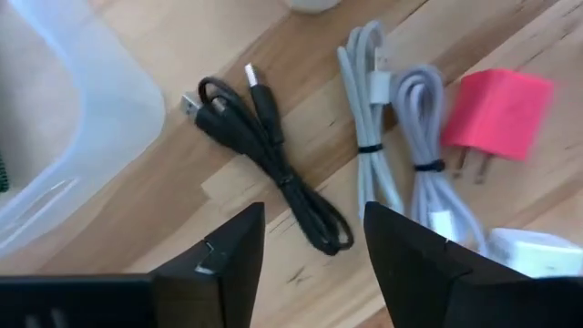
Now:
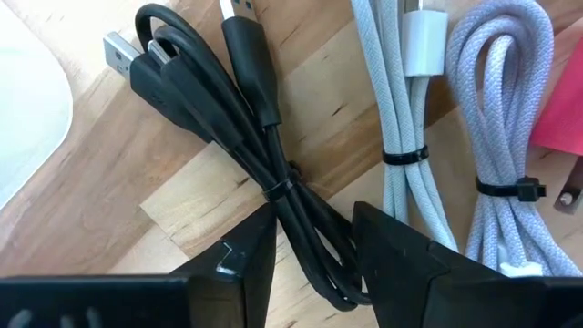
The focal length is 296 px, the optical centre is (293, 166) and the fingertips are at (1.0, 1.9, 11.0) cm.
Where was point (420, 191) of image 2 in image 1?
[379, 170]
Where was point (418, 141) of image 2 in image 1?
[377, 140]
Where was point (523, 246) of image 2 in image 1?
[439, 200]
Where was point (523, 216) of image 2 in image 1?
[437, 182]
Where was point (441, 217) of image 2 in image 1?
[393, 187]
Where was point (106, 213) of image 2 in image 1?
[178, 188]
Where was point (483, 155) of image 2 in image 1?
[415, 148]
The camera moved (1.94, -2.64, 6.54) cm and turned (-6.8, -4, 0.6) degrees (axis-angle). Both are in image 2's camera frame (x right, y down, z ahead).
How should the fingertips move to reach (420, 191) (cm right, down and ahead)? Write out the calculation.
Same point in image 1: (379, 170)
Lens distortion: small
With the camera's turn undone = (379, 170) rotated by (6.8, 4, -0.6) degrees = (402, 133)
Disparity in y = 133 - 191 = -58 px
Pixels from centre = 133 - 166 = -33 px
Depth = (focal length * move down - pixels from centre * move ahead) / disparity = (296 * (-2.64) - (-33) * 6.54) / (-58) = (-781.44 - (-215.82)) / (-58) = -565.62 / (-58) = 9.8 cm
Right of the camera = (x - centre x) * depth / focal length = (420 - 293) * 9.8 / 296 = 4.2 cm
Down from the camera = (y - centre y) * depth / focal length = (191 - 166) * 9.8 / 296 = 0.8 cm
From the fingertips = (right, down, depth) - fingertips = (4.2, 0.8, 9.8) - (1.0, 1.9, 11.0) = (3.2, -1.1, -1.2) cm
Would closing now pinch that exact spot? maybe
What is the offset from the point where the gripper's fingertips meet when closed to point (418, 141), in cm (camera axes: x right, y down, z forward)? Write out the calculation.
Same point in image 1: (377, 140)
Lens distortion: small
With the camera's turn undone = (377, 140) rotated by (6.8, 4, -0.6) degrees = (401, 102)
Disparity in y = 102 - 141 = -39 px
Pixels from centre = 102 - 166 = -64 px
Depth = (focal length * move down - pixels from centre * move ahead) / disparity = (296 * (-2.64) - (-64) * 6.54) / (-39) = (-781.44 - (-418.56)) / (-39) = -362.88 / (-39) = 9.3 cm
Right of the camera = (x - centre x) * depth / focal length = (418 - 293) * 9.3 / 296 = 3.9 cm
Down from the camera = (y - centre y) * depth / focal length = (141 - 166) * 9.3 / 296 = -0.8 cm
From the fingertips = (right, down, depth) - fingertips = (3.9, -0.8, 9.3) - (1.0, 1.9, 11.0) = (2.9, -2.7, -1.7) cm
Would closing now pinch that exact spot? no
